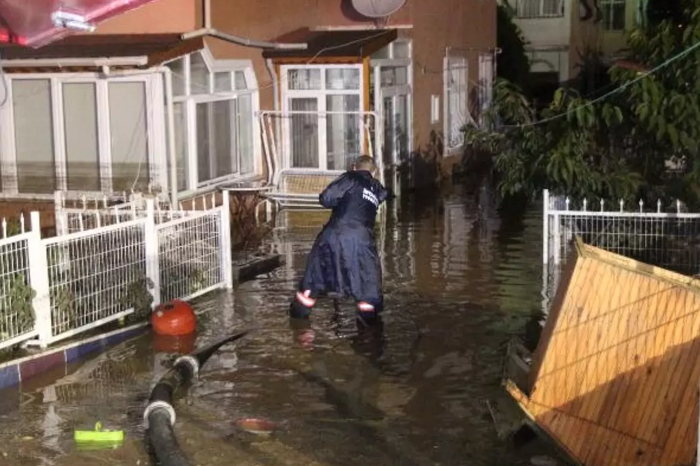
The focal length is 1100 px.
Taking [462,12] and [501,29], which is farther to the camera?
[501,29]

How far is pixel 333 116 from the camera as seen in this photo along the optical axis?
19235 millimetres

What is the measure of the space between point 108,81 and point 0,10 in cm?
302

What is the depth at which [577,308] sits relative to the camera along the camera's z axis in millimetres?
6889

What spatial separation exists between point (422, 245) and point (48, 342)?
7.01 meters

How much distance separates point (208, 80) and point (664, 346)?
37.0 ft

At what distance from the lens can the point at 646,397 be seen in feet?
21.0

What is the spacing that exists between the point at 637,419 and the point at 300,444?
2178mm

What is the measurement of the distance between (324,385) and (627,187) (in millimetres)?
5628

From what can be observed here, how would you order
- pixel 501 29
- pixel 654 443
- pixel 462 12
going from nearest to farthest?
pixel 654 443
pixel 462 12
pixel 501 29

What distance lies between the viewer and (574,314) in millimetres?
6896

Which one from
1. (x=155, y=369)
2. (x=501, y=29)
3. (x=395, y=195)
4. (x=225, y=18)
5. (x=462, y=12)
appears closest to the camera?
(x=155, y=369)

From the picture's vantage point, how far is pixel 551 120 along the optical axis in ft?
42.6

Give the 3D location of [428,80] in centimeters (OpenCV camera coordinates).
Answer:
(161, -313, 2272)

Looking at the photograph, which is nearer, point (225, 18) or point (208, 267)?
point (208, 267)

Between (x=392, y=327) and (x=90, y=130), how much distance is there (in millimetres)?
6888

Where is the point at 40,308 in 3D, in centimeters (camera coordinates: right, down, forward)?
(-255, 62, 909)

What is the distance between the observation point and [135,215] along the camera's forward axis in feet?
37.2

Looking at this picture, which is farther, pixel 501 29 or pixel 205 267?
pixel 501 29

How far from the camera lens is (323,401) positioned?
8156 millimetres

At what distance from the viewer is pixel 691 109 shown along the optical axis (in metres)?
11.9

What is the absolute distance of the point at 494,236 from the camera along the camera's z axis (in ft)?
52.5

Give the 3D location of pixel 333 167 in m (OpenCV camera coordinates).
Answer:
(-0.29, -1.16, 19.39)
